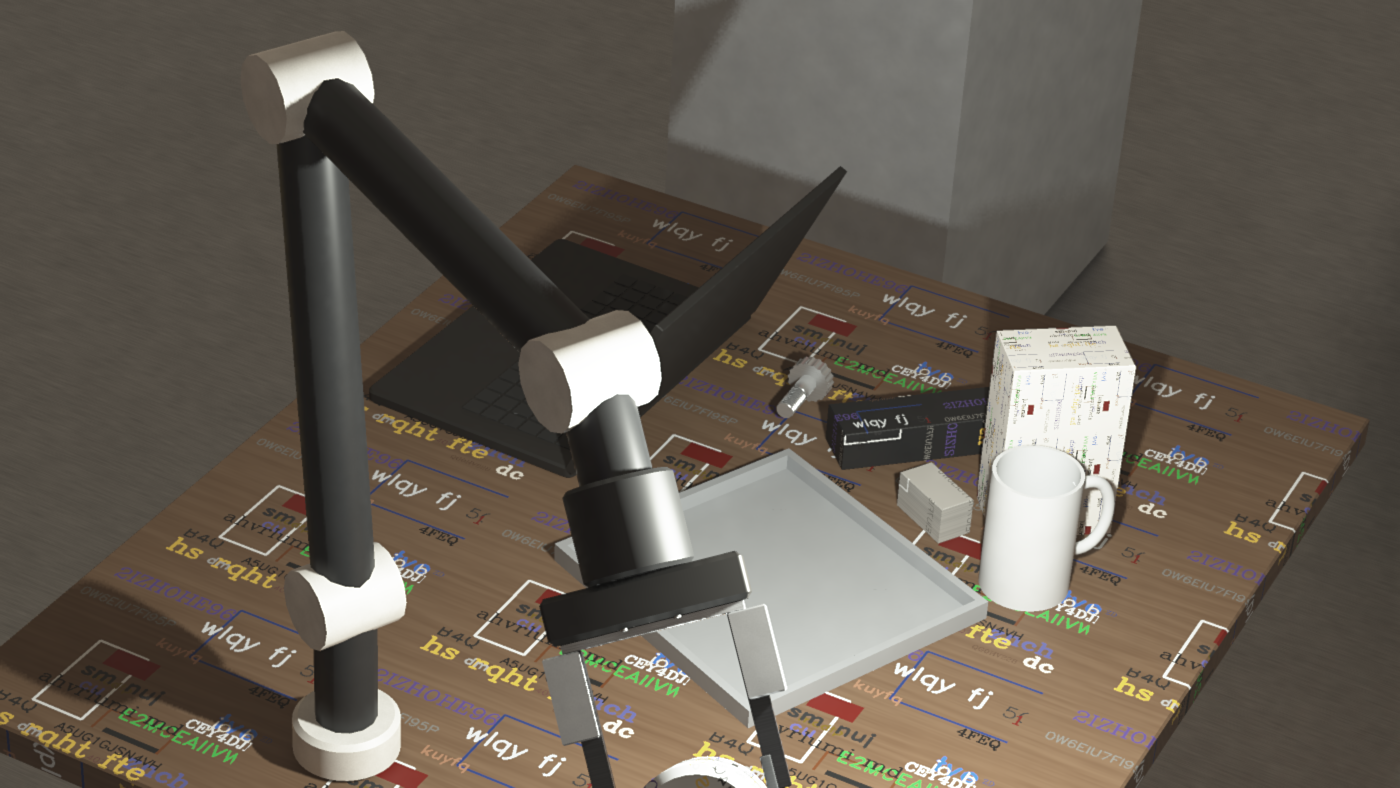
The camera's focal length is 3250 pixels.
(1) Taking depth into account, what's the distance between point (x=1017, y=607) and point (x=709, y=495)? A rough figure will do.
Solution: The direct distance between point (x=1017, y=607) and point (x=709, y=495) works out to 0.3 metres.
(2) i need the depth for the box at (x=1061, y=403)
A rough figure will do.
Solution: Along the camera's viewing axis, the box at (x=1061, y=403) is 2.6 metres out.
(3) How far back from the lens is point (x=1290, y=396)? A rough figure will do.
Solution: The camera depth at point (x=1290, y=396) is 2.9 metres.
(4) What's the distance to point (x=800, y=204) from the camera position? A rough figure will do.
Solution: Point (x=800, y=204) is at a depth of 2.8 metres.
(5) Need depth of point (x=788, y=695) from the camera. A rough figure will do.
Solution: Point (x=788, y=695) sits 2.5 metres from the camera.
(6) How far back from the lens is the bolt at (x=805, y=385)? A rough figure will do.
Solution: Looking through the camera, the bolt at (x=805, y=385) is about 2.8 metres away.
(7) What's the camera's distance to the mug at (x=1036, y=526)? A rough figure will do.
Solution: The depth of the mug at (x=1036, y=526) is 2.6 metres.
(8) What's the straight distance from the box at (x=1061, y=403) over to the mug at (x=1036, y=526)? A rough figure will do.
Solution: As the crow flies, the box at (x=1061, y=403) to the mug at (x=1036, y=526) is 0.1 metres.
